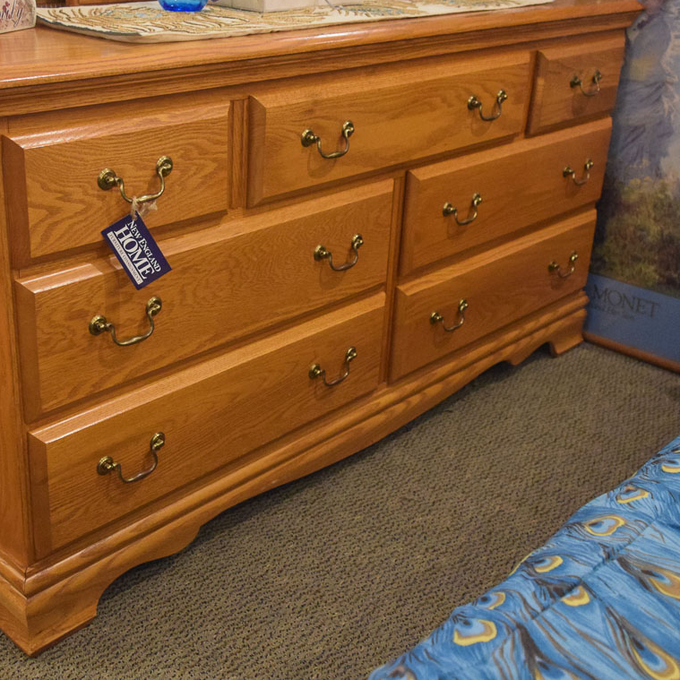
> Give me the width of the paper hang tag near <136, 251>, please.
~6 cm
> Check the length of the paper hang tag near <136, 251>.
~10 cm
